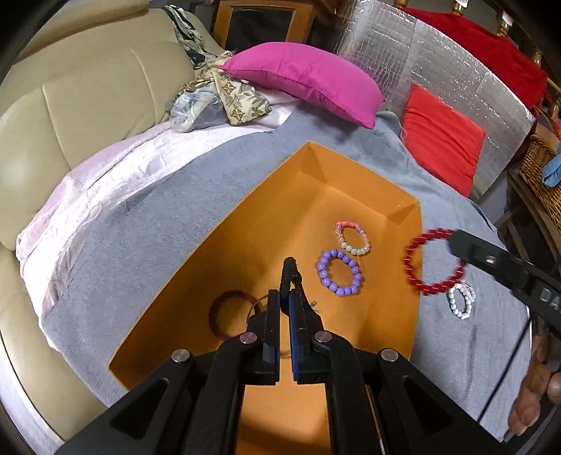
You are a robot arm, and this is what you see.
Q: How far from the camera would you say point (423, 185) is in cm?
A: approx. 45.6 cm
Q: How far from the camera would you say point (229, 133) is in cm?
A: approx. 42.5 cm
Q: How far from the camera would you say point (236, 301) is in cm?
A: approx. 19.7 cm
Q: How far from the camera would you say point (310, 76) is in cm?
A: approx. 34.9 cm
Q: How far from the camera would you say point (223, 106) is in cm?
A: approx. 43.8 cm
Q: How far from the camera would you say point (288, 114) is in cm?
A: approx. 48.5 cm
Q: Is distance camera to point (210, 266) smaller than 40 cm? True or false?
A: true
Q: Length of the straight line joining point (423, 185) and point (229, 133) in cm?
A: approx. 49.4 cm
